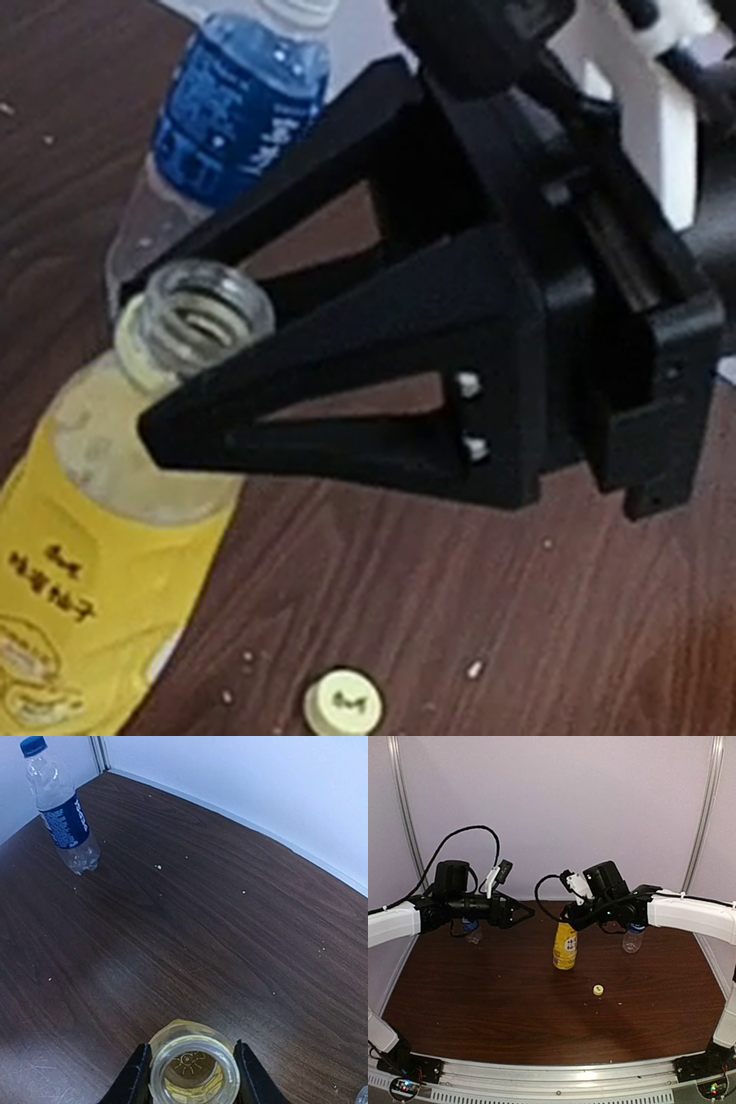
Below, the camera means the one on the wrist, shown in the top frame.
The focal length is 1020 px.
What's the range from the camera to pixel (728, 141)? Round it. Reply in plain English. Relative to the camera, pixel (728, 141) sits at a depth of 7 in.
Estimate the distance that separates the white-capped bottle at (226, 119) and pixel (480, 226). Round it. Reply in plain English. The distance separating the white-capped bottle at (226, 119) and pixel (480, 226) is roughly 9 in.
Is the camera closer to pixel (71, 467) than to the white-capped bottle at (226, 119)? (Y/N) Y
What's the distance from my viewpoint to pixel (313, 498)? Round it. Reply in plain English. Pixel (313, 498) is at a depth of 19 in.
